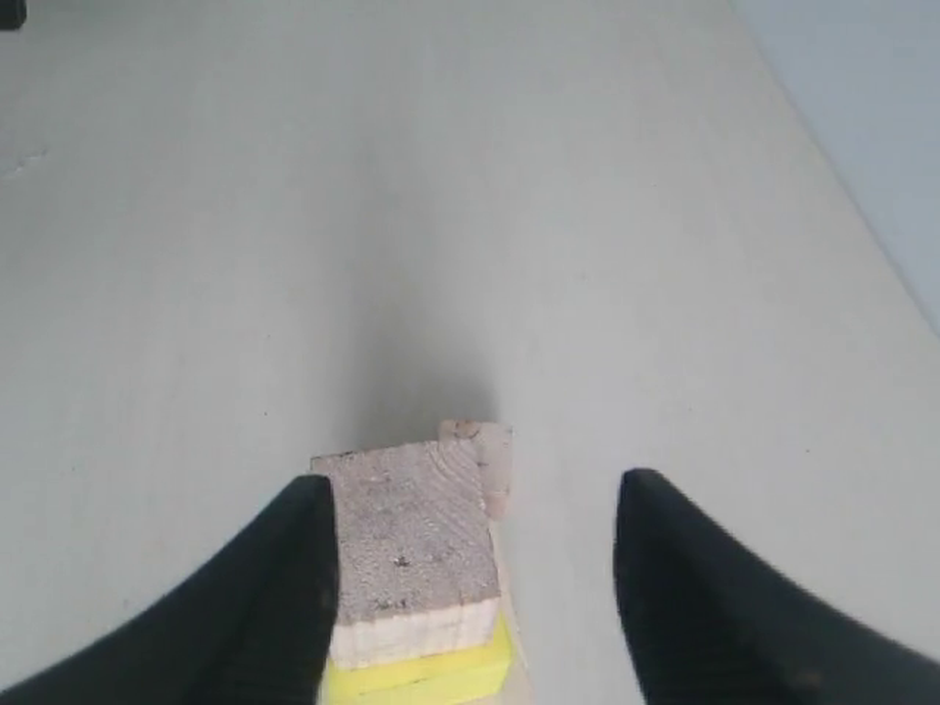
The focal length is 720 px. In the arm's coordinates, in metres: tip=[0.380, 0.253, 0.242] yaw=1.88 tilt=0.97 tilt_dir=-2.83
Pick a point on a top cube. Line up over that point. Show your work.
Top cube: pixel (409, 551)
Going straight down, the gripper lands at: (462, 672)
Offset right in the picture ≈ -0.016 m
Offset up in the picture ≈ 0.022 m
Picture right, in the arm's axes = (cos(yaw), sin(yaw)) = (cos(1.88), sin(1.88)) = (-0.304, 0.953)
Picture up, in the arm's axes = (-sin(yaw), cos(yaw)) = (-0.953, -0.304)
Move = offset right × picture right + offset up × picture up = -0.016 × (-0.304, 0.953) + 0.022 × (-0.953, -0.304) = (-0.016, -0.022) m
New position = tip + move = (0.380, 0.253) + (-0.016, -0.022) = (0.364, 0.231) m
Length of the move = √((-0.016)² + (-0.022)²) = 0.027 m
Lined up before moving (within 0.02 m)? 0.027 ≥ 0.02, so no
